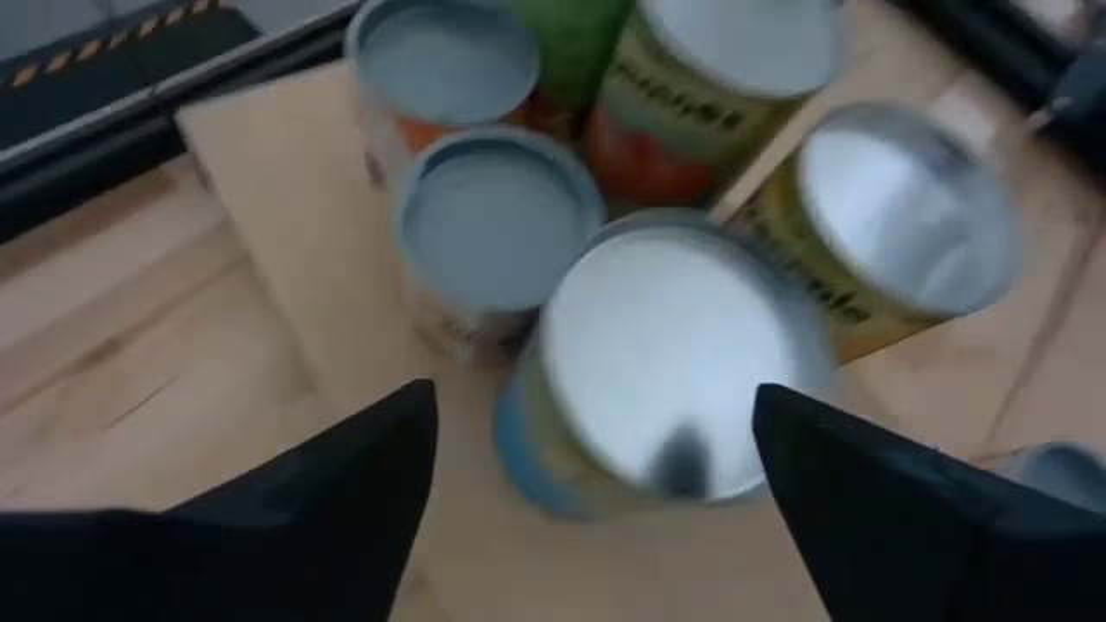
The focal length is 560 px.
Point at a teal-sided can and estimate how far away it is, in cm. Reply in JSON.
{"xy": [678, 325], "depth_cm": 12.4}
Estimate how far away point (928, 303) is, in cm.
14.1
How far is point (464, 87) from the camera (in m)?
0.19
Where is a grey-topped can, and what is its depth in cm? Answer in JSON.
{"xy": [502, 209], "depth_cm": 17.6}
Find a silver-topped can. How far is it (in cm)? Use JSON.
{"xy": [882, 209], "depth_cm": 15.0}
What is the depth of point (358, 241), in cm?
21.8
